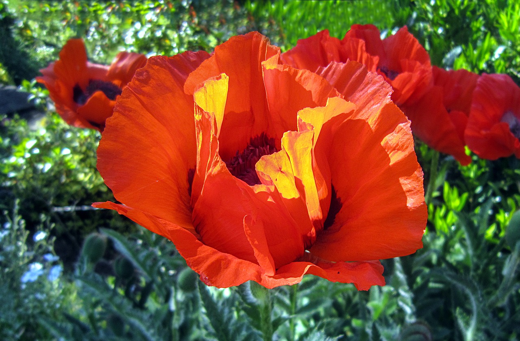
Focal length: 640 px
### The flower center dark disc at (250, 159) is less than 20 cm from camera, true?
No.

### how far between the orange poppy petal at (242, 268) and the red poppy flower at (265, 167)
Use a full sentence.
distance from the orange poppy petal at (242, 268) to the red poppy flower at (265, 167) is roughly 3.8 cm

### Looking at this photo, what's the depth of the red poppy flower at (265, 167)? Use a full sentence.
The image puts the red poppy flower at (265, 167) at a depth of 23.8 cm.

### Looking at this photo, what's the depth of the poppy bud at (416, 333)? Use a full sentence.
The z-distance from the camera to the poppy bud at (416, 333) is 36.8 cm.

